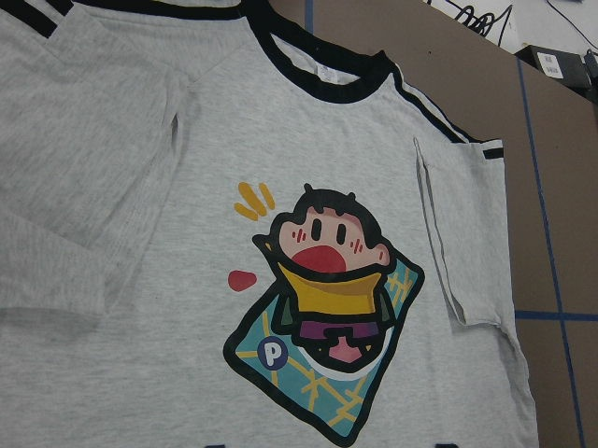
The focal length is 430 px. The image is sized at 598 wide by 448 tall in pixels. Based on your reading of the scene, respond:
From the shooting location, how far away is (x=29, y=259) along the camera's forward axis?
239 mm

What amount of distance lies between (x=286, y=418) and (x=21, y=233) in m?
0.215

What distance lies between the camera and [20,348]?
24.3cm

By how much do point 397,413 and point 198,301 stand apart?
0.673ft

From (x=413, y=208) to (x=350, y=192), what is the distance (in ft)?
0.276

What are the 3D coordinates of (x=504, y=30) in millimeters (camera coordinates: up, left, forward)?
(377, -392, 830)

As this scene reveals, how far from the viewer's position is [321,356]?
1.152 ft

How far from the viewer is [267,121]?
1.240ft

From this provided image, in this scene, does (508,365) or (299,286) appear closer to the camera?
(299,286)

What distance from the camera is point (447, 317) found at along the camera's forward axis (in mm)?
444

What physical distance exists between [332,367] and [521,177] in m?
0.415

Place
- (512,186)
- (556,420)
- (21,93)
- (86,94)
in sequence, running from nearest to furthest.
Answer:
1. (21,93)
2. (86,94)
3. (556,420)
4. (512,186)

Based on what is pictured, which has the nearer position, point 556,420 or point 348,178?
point 348,178

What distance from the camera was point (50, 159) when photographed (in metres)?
0.276

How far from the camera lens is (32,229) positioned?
244 millimetres

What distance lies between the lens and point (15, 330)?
0.800 ft

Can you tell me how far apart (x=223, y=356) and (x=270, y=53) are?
0.875ft

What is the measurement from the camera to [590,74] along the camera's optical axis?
89.0 centimetres

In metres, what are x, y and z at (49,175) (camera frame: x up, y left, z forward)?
(0.033, 0.157, 0.274)

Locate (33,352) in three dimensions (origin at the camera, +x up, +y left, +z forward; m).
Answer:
(-0.072, 0.151, 0.246)

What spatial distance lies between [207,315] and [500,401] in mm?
339

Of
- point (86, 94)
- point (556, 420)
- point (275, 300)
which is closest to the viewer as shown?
point (86, 94)
